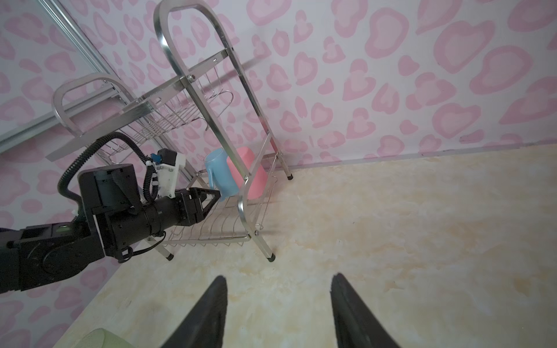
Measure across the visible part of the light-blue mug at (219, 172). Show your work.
True span ≈ 11.7 cm
Endpoints: (212, 151), (227, 196)
Span in pixels = √((227 − 212)² + (196 − 151)²) = 47 px
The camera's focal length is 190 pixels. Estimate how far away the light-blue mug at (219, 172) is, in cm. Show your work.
Distance = focal length × true span / span in pixels = 190 × 11.7 / 47 = 47.3 cm
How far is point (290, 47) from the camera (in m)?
0.42
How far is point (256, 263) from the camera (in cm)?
40.8
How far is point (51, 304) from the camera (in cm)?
53.3
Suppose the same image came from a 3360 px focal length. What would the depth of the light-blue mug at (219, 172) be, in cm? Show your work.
Distance = focal length × true span / span in pixels = 3360 × 11.7 / 47 = 836.4 cm
